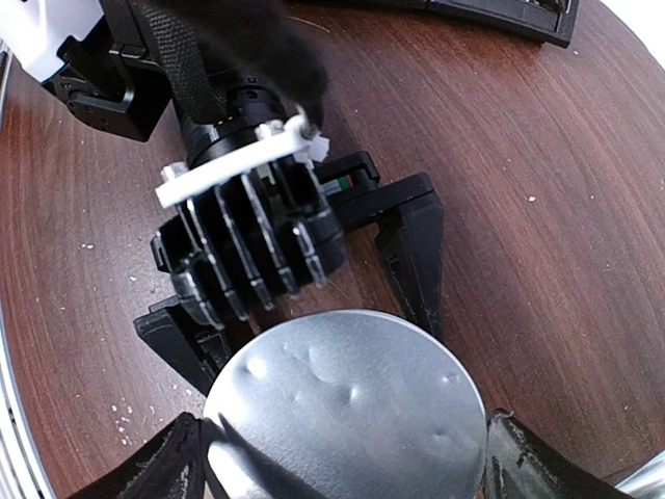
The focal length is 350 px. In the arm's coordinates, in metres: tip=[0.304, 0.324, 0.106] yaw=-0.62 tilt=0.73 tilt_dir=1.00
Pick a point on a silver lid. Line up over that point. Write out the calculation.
Silver lid: at (354, 394)
Spot straight below the gripper: (343, 436)
Error right in the image ≈ 0.004 m
Error up in the image ≈ 0.014 m
Image right, in the arm's axes = (cos(yaw), sin(yaw)) = (cos(-0.62), sin(-0.62)) = (0.814, -0.581)
Image up, in the arm's axes = (-sin(yaw), cos(yaw)) = (0.581, 0.814)
Move = error right × image right + error up × image up = 0.004 × (0.814, -0.581) + 0.014 × (0.581, 0.814) = (0.011, 0.009) m
New position = tip + move = (0.304, 0.324) + (0.011, 0.009) = (0.315, 0.333) m
Distance to move = √(0.011² + 0.009²) = 0.014 m
Lined up before the move (within 0.02 m)? 0.014 < 0.02, so yes
